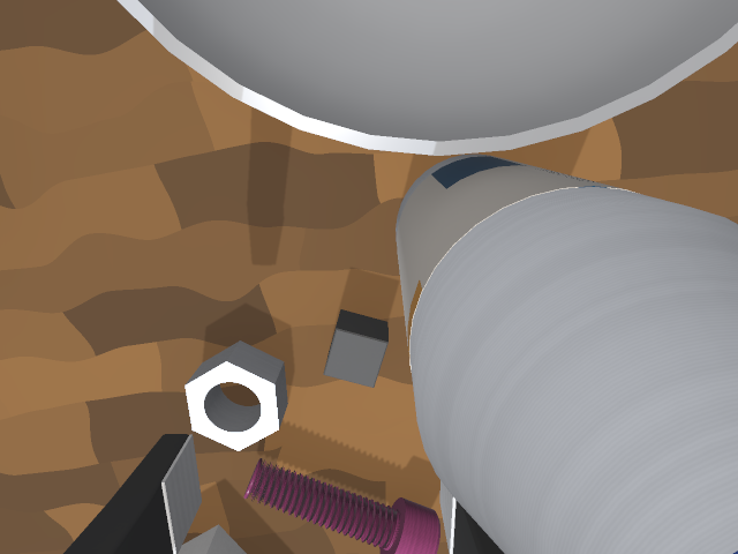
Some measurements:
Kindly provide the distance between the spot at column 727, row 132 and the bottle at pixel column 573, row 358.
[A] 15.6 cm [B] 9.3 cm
A
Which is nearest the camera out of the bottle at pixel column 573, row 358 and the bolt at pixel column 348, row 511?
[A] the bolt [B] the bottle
B
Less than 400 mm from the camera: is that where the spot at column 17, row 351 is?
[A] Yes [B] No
A
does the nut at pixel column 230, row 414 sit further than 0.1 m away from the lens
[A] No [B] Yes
B
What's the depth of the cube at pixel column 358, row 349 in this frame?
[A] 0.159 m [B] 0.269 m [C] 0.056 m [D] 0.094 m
A
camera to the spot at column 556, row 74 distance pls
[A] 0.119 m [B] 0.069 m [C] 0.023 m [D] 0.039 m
A
